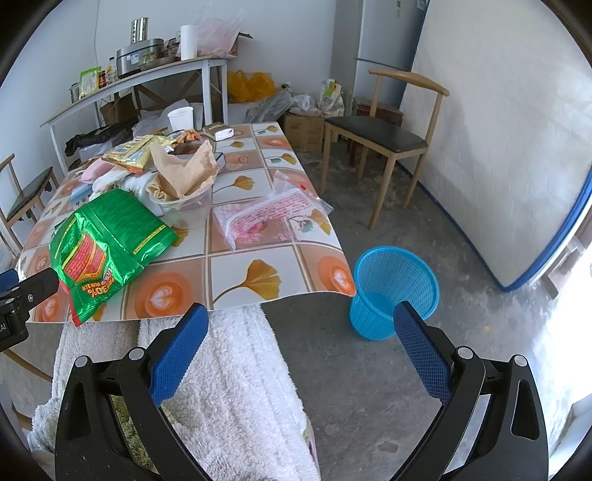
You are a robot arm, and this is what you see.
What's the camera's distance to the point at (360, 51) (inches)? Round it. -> 47 in
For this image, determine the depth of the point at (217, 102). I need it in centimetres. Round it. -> 136 cm
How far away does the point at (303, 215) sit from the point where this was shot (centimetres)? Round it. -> 31 cm
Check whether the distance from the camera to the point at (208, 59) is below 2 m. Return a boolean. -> true
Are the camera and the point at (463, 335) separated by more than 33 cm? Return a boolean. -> true
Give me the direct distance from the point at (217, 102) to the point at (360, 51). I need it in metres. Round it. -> 1.13 m
